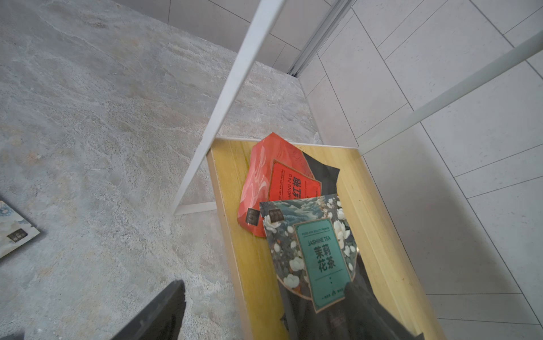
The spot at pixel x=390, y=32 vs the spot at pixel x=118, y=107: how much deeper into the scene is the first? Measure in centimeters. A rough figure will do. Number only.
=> 17
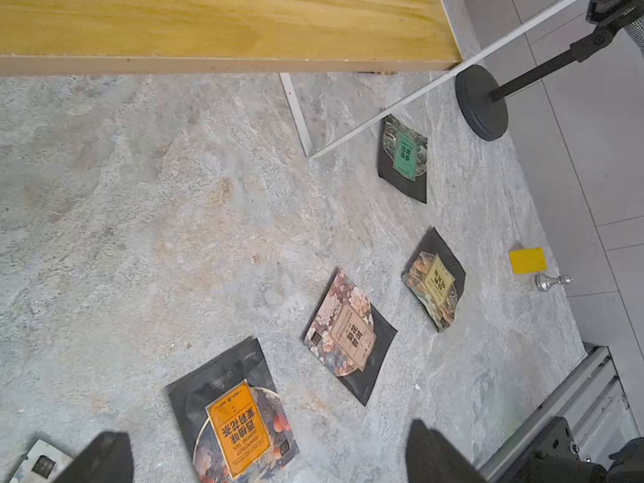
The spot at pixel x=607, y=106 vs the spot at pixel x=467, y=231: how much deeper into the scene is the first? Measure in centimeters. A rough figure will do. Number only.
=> 11
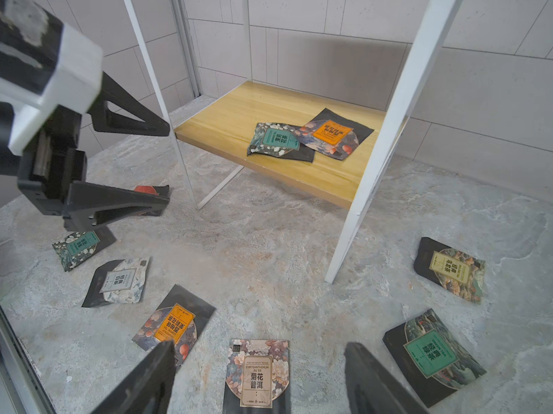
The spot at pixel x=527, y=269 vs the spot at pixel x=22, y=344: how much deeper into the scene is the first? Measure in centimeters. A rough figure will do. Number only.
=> 9
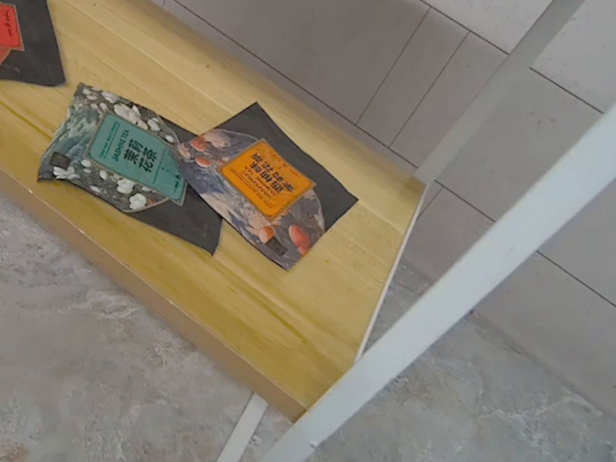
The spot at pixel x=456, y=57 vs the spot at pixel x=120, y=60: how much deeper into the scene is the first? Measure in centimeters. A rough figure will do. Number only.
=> 23
